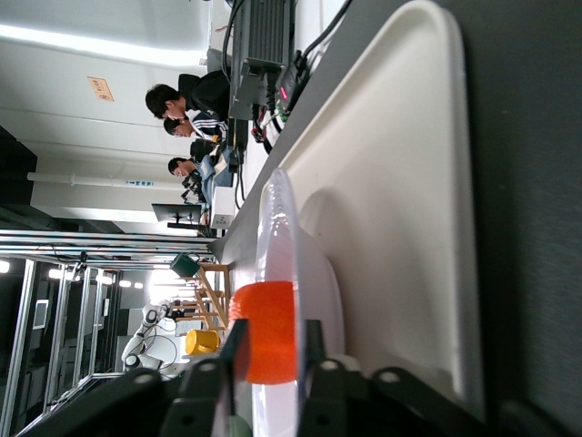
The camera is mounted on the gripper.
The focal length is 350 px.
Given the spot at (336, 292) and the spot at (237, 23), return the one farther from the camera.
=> the spot at (237, 23)
